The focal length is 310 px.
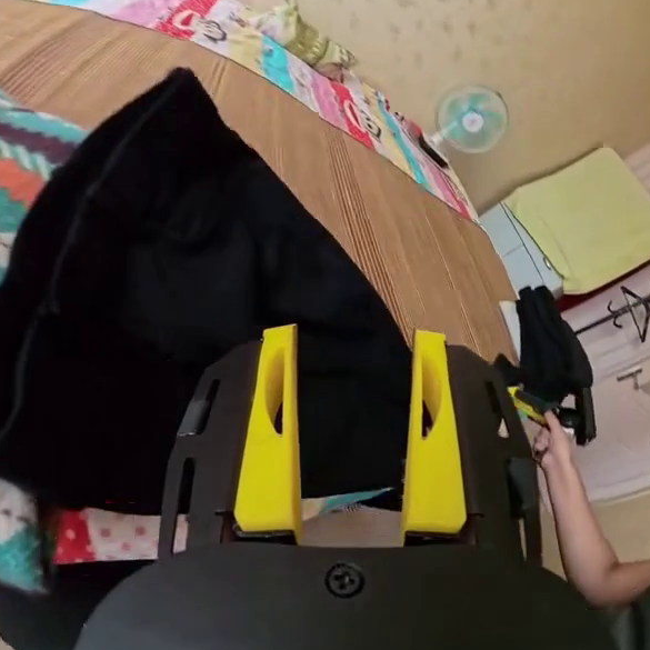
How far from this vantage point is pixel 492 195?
7.282 feet

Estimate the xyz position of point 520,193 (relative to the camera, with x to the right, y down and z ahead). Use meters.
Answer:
(1.546, -1.077, 2.087)

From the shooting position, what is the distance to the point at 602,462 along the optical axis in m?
1.589

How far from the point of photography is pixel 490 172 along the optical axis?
201.5cm

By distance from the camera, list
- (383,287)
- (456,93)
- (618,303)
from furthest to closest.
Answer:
1. (618,303)
2. (456,93)
3. (383,287)

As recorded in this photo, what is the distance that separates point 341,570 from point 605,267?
2581 millimetres

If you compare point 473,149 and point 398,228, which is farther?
point 473,149

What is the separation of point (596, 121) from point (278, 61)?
7.641 feet

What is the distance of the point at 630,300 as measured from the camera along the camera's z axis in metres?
1.624

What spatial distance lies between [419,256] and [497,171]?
1.921 metres

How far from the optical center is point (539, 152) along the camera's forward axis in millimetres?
1820

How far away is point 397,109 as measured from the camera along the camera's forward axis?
60.83 inches

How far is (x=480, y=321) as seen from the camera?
833 millimetres

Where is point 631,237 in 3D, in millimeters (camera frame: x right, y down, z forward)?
(2171, -666, 1507)

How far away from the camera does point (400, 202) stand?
0.855 m

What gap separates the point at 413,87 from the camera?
4.646 feet

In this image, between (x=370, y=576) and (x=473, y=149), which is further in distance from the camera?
(x=473, y=149)

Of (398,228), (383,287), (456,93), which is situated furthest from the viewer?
(456,93)

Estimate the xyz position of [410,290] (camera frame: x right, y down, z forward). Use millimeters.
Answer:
(180, -73, 642)

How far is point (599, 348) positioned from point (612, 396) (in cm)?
38.5

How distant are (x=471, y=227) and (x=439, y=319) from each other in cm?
84.4

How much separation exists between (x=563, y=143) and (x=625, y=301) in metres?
1.298

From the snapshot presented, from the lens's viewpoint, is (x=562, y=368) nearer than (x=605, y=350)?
Yes
